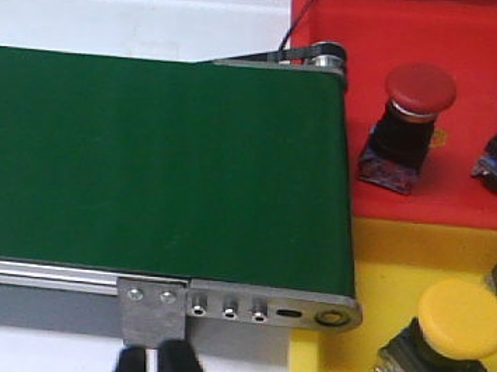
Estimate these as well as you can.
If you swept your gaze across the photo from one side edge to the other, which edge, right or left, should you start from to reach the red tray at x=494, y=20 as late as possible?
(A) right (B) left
(B) left
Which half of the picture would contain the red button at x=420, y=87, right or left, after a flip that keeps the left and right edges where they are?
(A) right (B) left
(A) right
